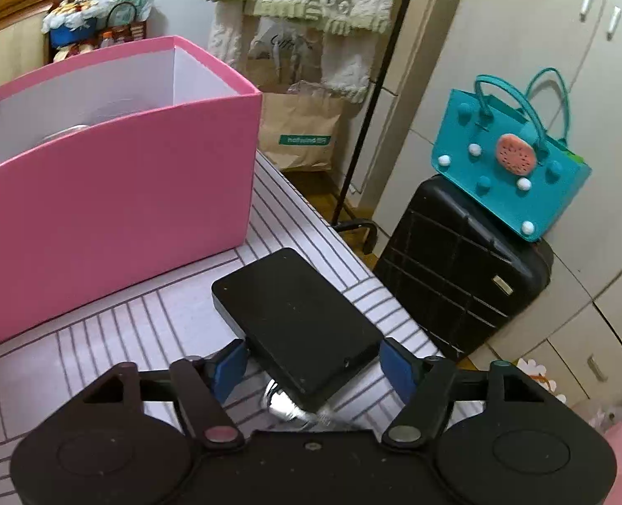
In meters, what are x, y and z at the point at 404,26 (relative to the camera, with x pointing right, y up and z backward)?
(0.313, 0.774, -0.805)

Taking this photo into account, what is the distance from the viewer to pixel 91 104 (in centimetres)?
23.0

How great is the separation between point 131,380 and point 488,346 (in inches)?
40.51

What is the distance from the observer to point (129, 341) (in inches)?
6.04

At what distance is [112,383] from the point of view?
67 millimetres

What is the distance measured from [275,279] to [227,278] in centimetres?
2.8

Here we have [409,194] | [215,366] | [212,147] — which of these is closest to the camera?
[215,366]

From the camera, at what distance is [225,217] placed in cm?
18.8

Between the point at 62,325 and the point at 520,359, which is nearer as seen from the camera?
the point at 62,325

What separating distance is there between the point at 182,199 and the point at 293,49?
142.4 cm

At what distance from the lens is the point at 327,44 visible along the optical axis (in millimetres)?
929

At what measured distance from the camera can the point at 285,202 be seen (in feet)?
0.849

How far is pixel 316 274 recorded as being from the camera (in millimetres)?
176

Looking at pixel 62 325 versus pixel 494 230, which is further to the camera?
pixel 494 230

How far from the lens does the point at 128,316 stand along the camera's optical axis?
0.535ft

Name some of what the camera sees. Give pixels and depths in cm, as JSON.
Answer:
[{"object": "pink box", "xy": [117, 187], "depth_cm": 12.5}, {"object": "teal bag", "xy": [507, 154], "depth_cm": 45.9}, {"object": "black suitcase", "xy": [462, 270], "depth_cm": 60.7}]

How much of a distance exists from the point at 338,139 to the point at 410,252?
0.763 m

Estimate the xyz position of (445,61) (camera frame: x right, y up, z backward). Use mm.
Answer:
(360, 525, -660)
